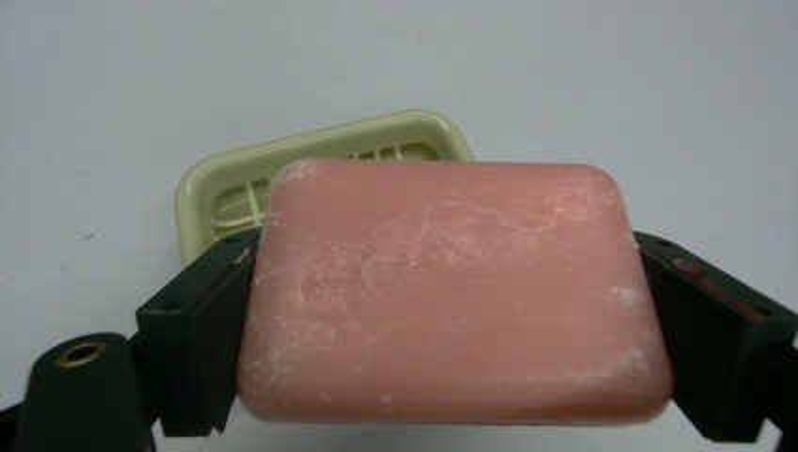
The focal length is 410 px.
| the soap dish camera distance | 6.8 in |
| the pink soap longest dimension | 2.8 in |
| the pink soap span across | 1.9 in |
